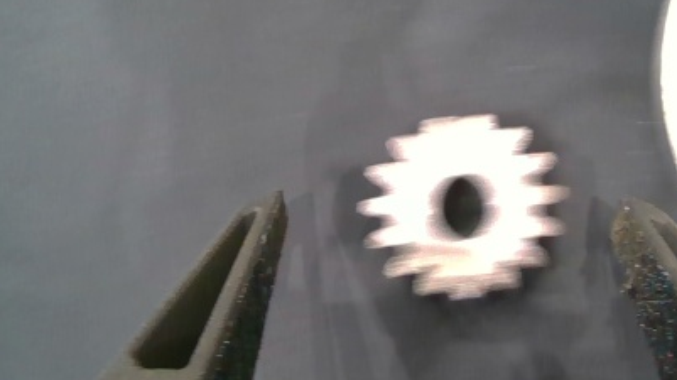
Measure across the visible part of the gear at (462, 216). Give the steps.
True size ≈ 4.7 cm
Opposite edges: (462, 117), (462, 298)
Size in pixels = 298 - 117 = 181 px
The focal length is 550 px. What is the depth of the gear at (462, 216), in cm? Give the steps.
Depth = focal length × true size / size in pixels = 550 × 4.7 / 181 = 14.3 cm
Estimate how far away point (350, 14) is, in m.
0.145
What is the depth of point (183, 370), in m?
0.076
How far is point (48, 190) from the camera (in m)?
0.154
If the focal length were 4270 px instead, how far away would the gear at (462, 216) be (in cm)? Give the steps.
Depth = focal length × true size / size in pixels = 4270 × 4.7 / 181 = 110.9 cm
